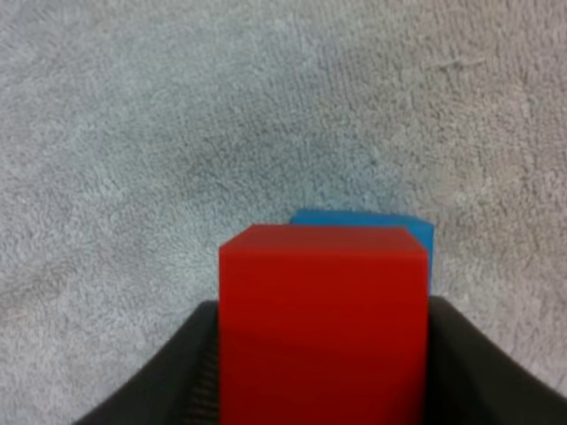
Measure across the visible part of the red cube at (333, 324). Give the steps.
Physical span ~ 4.0 cm
Edge pixels: (220, 324), (426, 324)
Span in pixels = 426 - 220 = 206 px
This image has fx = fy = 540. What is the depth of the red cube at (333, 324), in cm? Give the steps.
Depth = focal length * physical span / span in pixels = 540 * 4.0 / 206 = 10.5 cm
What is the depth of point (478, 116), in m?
0.19
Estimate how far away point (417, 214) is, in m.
0.20
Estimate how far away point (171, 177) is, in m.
0.20
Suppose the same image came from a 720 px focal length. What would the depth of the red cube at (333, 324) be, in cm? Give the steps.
Depth = focal length * physical span / span in pixels = 720 * 4.0 / 206 = 14.0 cm
